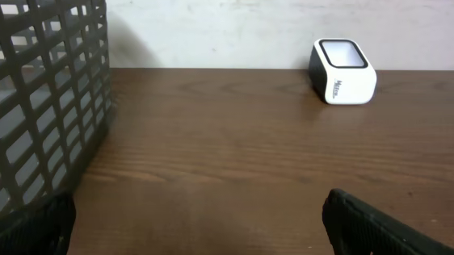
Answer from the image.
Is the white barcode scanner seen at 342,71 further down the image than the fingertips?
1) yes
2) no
2
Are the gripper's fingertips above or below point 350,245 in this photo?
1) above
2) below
1
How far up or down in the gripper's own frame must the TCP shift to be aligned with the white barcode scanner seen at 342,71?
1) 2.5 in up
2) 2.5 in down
2
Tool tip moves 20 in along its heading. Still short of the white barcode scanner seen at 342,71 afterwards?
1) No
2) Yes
1
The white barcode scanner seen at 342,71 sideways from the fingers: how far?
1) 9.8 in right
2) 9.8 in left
1
